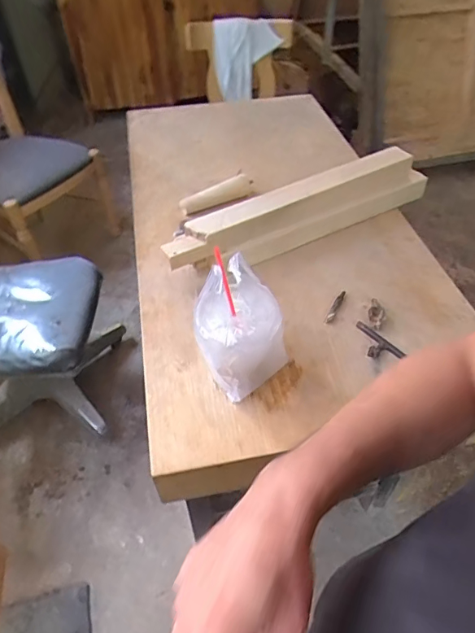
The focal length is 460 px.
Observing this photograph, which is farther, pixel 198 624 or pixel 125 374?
pixel 125 374

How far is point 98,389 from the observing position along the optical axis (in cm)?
192.6

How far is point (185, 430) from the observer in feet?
2.258

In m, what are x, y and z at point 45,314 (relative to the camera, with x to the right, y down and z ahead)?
(-0.584, -0.006, 1.390)

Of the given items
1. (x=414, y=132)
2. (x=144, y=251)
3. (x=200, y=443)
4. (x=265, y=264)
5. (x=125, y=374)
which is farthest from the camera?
(x=414, y=132)

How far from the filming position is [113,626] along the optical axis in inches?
46.37

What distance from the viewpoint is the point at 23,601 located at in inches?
47.86

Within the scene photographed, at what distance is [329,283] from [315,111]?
98.5 centimetres

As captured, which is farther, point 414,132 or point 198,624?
point 414,132

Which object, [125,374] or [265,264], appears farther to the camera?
[125,374]

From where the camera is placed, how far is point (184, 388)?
0.741 metres

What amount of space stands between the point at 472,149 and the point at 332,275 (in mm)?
1926

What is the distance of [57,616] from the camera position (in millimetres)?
1182

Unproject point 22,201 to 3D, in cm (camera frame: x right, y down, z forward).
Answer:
(-116.6, -62.4, 247.0)

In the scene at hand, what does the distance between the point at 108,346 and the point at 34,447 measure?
0.462m

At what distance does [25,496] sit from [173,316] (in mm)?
995

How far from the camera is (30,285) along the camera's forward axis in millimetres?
1509

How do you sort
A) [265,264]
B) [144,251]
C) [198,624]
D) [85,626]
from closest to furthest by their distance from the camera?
1. [198,624]
2. [265,264]
3. [144,251]
4. [85,626]

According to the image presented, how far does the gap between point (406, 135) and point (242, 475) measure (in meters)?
2.190

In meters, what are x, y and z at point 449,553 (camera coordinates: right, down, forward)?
(0.118, 0.132, 0.253)

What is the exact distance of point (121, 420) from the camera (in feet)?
5.319

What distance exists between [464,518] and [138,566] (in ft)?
4.087

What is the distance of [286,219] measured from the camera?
35.74 inches
